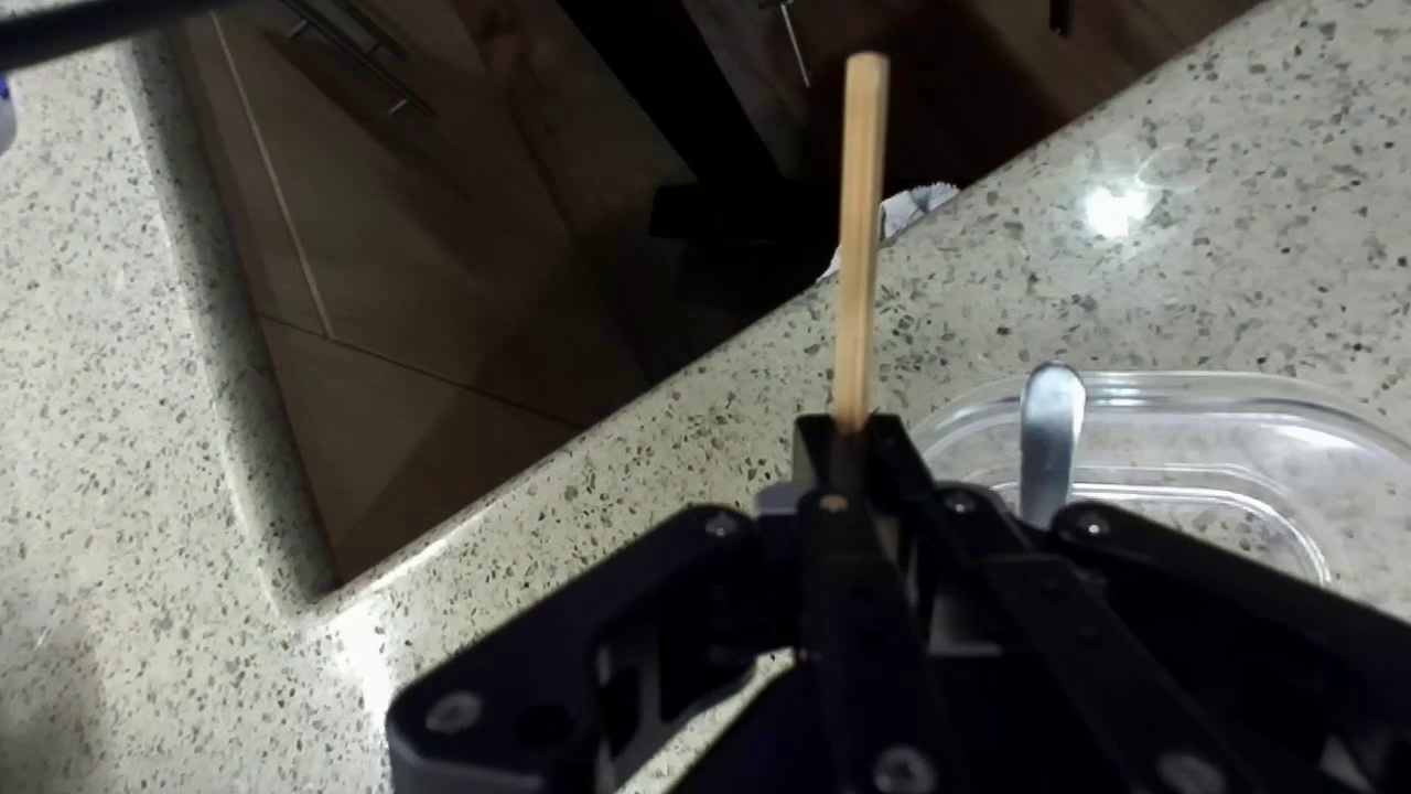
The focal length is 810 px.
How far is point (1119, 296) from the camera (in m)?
0.249
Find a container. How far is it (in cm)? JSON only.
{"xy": [1212, 387], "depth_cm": 23.6}
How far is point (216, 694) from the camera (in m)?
0.330
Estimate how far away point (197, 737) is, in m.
0.328
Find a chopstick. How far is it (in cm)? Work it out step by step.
Pixel: (859, 242)
Edge pixels: (850, 431), (868, 51)
Apparent span = √((868 − 850)² + (431 − 51)²) = 380 px
Physical span ≈ 7.1 cm
Depth = focal length × physical span / apparent span = 810 × 7.1 / 380 = 15.1 cm
